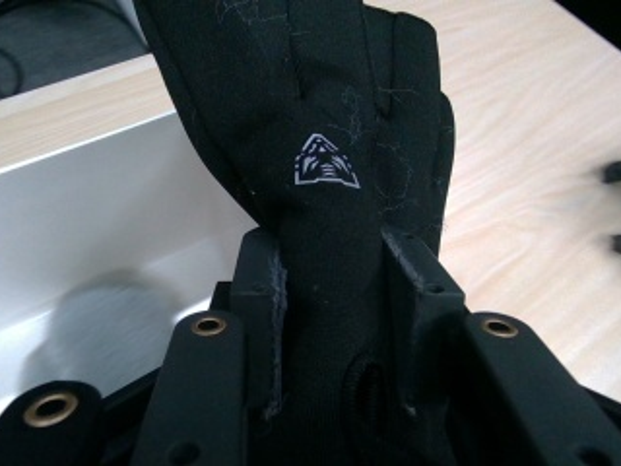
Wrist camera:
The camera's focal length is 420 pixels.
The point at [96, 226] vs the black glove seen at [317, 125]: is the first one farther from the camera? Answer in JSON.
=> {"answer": true}
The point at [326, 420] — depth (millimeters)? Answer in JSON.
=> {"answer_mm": 79}
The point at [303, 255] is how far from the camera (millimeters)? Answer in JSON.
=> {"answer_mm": 90}
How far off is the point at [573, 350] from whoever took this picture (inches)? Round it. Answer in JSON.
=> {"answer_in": 14}
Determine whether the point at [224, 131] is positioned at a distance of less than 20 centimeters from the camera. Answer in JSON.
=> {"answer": true}
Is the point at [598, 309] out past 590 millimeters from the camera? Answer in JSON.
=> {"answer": false}
